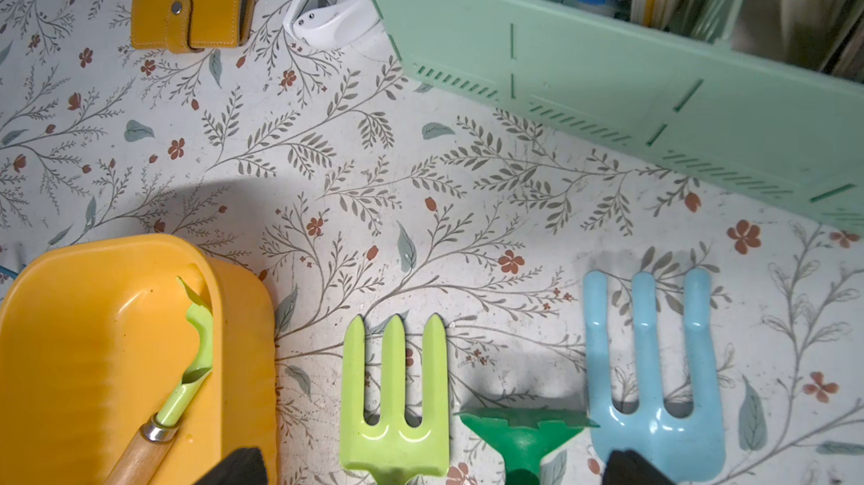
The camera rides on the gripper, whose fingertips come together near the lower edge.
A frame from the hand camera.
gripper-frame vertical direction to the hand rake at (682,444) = Down.
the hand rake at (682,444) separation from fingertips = 17 centimeters.
